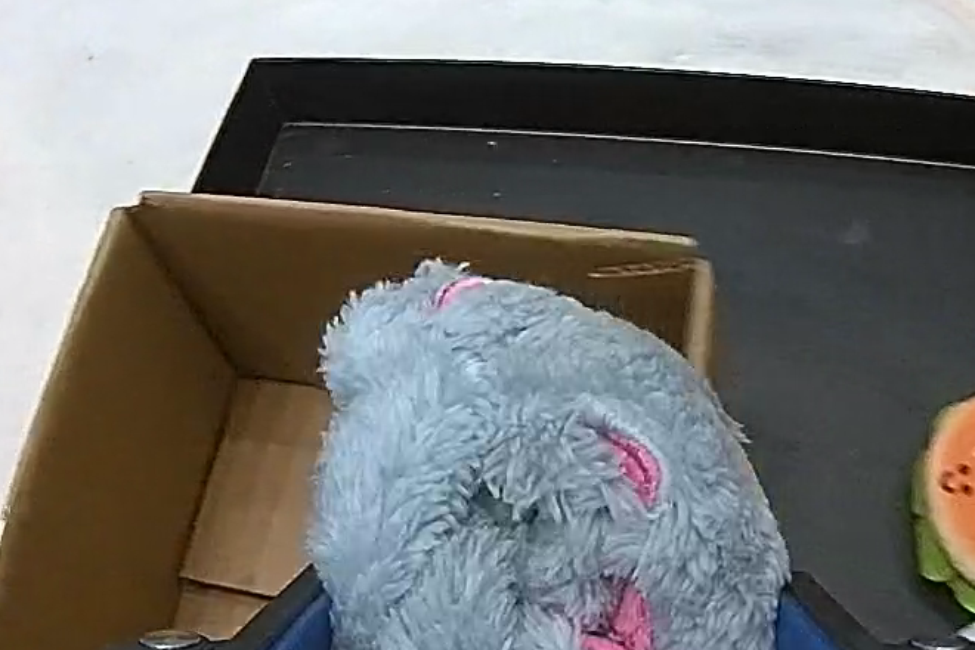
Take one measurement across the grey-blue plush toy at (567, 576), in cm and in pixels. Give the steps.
Actual size ≈ 5.4 cm
Opposite edges: (322, 586), (789, 568)
Apparent size = sqrt((789 - 322)^2 + (586 - 568)^2) = 467 px
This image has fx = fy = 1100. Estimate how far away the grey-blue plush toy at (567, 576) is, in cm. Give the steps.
Distance = focal length * actual size / apparent size = 1100 * 5.4 / 467 = 12.7 cm
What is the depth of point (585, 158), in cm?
37.9
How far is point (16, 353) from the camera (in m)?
0.37
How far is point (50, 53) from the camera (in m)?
0.45
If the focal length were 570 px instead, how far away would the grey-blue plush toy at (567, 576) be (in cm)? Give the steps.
Distance = focal length * actual size / apparent size = 570 * 5.4 / 467 = 6.6 cm
